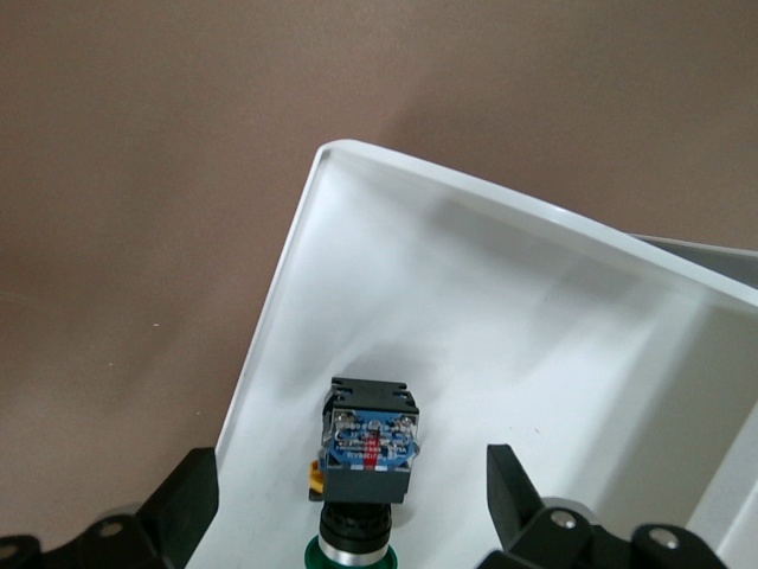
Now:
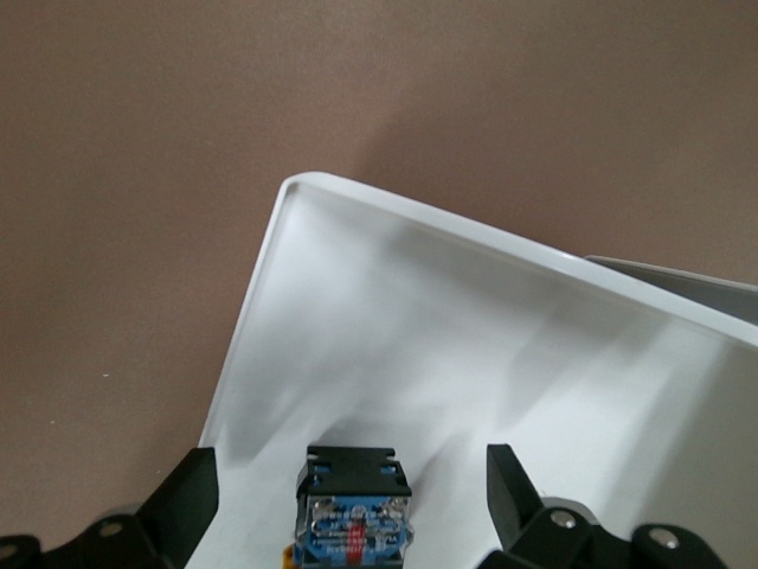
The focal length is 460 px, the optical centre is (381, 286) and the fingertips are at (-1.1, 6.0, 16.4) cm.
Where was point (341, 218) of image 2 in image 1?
[367, 179]
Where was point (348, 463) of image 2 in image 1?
[366, 390]
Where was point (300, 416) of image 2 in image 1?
[326, 355]
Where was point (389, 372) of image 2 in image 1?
[404, 317]
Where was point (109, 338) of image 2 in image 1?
[160, 292]
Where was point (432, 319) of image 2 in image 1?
[448, 274]
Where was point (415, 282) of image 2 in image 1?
[435, 242]
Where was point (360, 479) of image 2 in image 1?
[376, 400]
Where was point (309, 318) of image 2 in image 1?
[338, 273]
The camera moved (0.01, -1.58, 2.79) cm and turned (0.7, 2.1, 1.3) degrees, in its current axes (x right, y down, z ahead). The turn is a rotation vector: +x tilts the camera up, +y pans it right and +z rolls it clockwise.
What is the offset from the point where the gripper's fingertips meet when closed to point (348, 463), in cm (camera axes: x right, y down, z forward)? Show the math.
Match in image 1: (366, 390)
Lens distortion: small
Corrected for the turn = (366, 390) rotated by (-0.7, -2.1, -1.3) degrees = (351, 397)
Disparity in y = 397 - 463 = -66 px
Pixels from centre = 397 - 286 = 111 px
Depth = (focal length × move down - pixels from centre × move ahead) / disparity = (460 × (-1.58) - 111 × 2.79) / (-66) = (-726.8 - 309.69) / (-66) = -1036.49 / (-66) = 15.7 cm
Right of the camera = (x - centre x) × depth / focal length = (348 - 381) × 15.7 / 460 = -1.1 cm
Down from the camera = (y - centre y) × depth / focal length = (463 - 286) × 15.7 / 460 = 6.0 cm
Offset = (right, down, depth) - fingertips = (-1.1, 6.0, 15.7) - (-1.1, 6.0, 16.4) = (0.0, 0.0, -0.7) cm
If I closed now, would that point be between the fingertips? yes
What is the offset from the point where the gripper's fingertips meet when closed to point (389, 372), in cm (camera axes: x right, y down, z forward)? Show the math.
Match in image 1: (404, 317)
Lens distortion: small
Corrected for the turn = (404, 317) rotated by (-0.7, -2.1, -1.3) degrees = (388, 322)
Disparity in y = 322 - 372 = -50 px
Pixels from centre = 322 - 286 = 36 px
Depth = (focal length × move down - pixels from centre × move ahead) / disparity = (460 × (-1.58) - 36 × 2.79) / (-50) = (-726.8 - 100.44) / (-50) = -827.24 / (-50) = 16.5 cm
Right of the camera = (x - centre x) × depth / focal length = (389 - 381) × 16.5 / 460 = 0.3 cm
Down from the camera = (y - centre y) × depth / focal length = (372 - 286) × 16.5 / 460 = 3.1 cm
Offset = (right, down, depth) - fingertips = (0.3, 3.1, 16.5) - (-1.1, 6.0, 16.4) = (1.4, -2.9, 0.1) cm
If I closed now, would that point be between the fingertips? no
